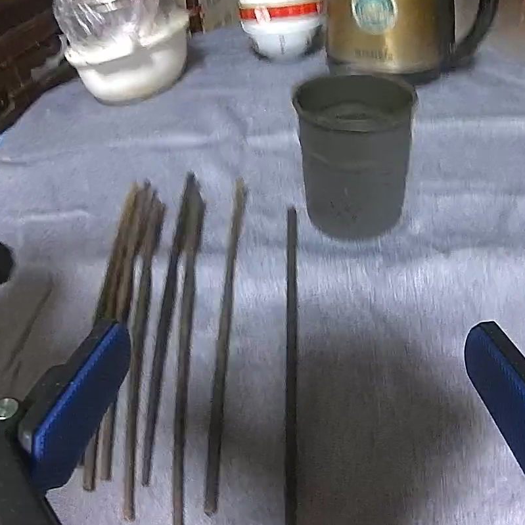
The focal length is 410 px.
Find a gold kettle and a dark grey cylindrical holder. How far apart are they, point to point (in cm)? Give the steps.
Gold kettle: at (387, 2), depth ≈ 39.3 cm
Dark grey cylindrical holder: at (353, 154), depth ≈ 23.7 cm
Gap across the image ≈ 20.0 cm
Depth gap = 39.3 − 23.7 = 15.6 cm
Distance = √(gap across the image² + depth gap²) = √(20.0² + 15.6²) = 25.4 cm
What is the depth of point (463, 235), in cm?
28.3
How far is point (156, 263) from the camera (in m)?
0.286
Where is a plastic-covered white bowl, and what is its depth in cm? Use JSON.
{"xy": [127, 48], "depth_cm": 43.1}
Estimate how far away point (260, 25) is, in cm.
48.8
